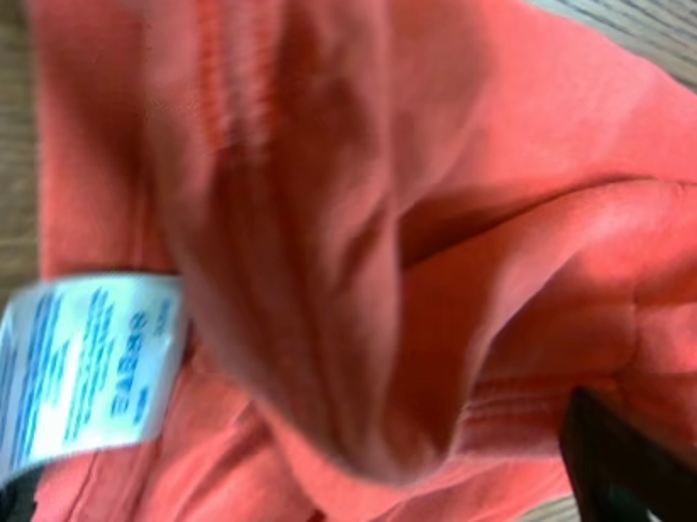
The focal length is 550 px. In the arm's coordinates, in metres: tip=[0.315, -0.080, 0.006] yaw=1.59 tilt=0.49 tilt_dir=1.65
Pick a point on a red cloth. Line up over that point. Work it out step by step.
Red cloth: at (468, 224)
Going straight down, the gripper lands at: (245, 336)
Error right in the image ≈ 0.043 m
Error up in the image ≈ 0.022 m
Image right, in the arm's axes = (cos(yaw), sin(yaw)) = (cos(1.59), sin(1.59)) = (-0.019, 1.000)
Image up, in the arm's axes = (-sin(yaw), cos(yaw)) = (-1.000, -0.019)
Move = error right * image right + error up * image up = 0.043 * (-0.019, 1.000) + 0.022 * (-1.000, -0.019) = (-0.023, 0.043) m
Target = tip + move = (0.315, -0.080) + (-0.023, 0.043) = (0.292, -0.037) m
Distance to move = sqrt((-0.023)^2 + 0.043^2) = 0.049 m
Already lined up (within 0.02 m)? 0.049 >= 0.02, so no
